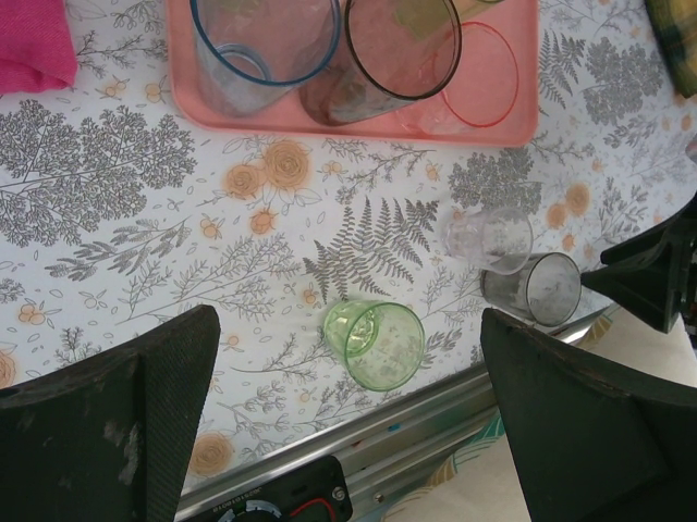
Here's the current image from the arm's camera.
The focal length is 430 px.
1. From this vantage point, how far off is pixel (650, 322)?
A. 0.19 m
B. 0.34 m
B.
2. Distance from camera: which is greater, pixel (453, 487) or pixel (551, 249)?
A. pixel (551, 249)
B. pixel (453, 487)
A.
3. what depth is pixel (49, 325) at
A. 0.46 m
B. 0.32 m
B.
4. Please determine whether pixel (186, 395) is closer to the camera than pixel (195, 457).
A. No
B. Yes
B.
